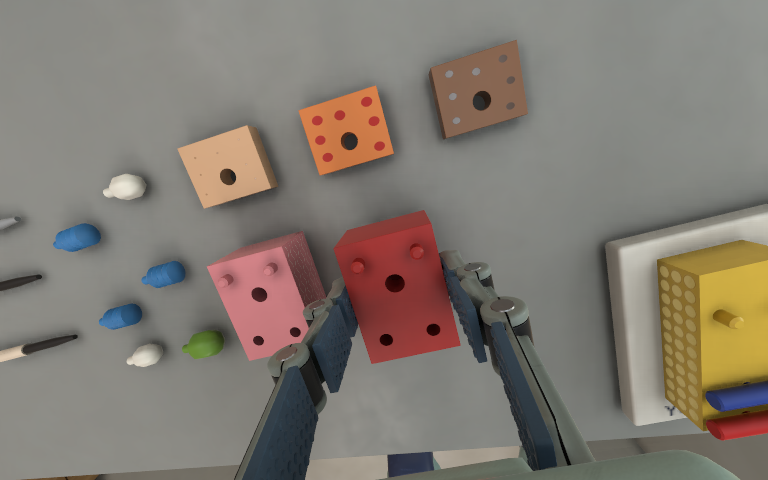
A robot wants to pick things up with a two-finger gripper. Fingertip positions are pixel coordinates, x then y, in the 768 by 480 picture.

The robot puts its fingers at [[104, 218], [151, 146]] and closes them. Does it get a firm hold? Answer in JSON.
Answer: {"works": true}

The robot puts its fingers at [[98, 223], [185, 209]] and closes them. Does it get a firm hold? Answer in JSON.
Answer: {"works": false, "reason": "misses"}

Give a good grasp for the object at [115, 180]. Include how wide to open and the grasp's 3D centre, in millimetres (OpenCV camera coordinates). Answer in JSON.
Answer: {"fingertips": [[116, 162], [143, 212]], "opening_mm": 39, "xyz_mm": [-193, -40, 224]}

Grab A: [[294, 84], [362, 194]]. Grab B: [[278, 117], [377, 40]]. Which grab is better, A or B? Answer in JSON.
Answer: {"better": "A", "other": "slips"}

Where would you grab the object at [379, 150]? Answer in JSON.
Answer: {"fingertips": [[298, 149], [401, 117]]}

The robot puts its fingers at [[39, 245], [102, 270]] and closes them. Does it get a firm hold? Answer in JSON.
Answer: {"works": false, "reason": "misses"}

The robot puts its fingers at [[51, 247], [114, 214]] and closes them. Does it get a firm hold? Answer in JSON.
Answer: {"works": true}

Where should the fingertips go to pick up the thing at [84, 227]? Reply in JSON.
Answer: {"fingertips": [[69, 254], [103, 217]]}

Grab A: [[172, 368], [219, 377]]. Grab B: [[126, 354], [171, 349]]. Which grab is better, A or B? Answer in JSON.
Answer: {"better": "B", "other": "misses"}

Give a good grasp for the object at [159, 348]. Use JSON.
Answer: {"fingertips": [[142, 331], [154, 368]]}

